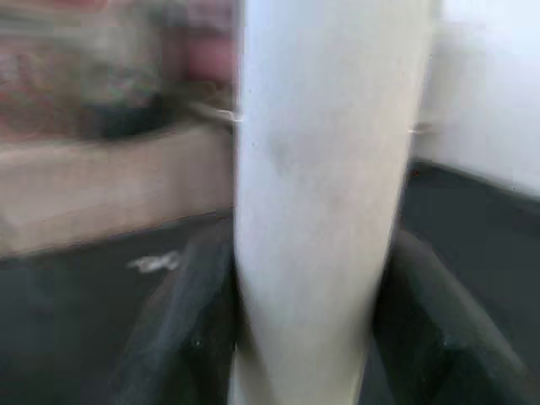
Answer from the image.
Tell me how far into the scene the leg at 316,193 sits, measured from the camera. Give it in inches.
2.4 in.
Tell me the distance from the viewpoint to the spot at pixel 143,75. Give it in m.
0.829 m.
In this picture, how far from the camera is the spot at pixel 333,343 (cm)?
7.3 cm.
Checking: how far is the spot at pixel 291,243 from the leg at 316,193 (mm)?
11 mm.
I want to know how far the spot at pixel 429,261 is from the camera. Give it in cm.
7.0 cm.
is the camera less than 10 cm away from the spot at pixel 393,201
Yes.
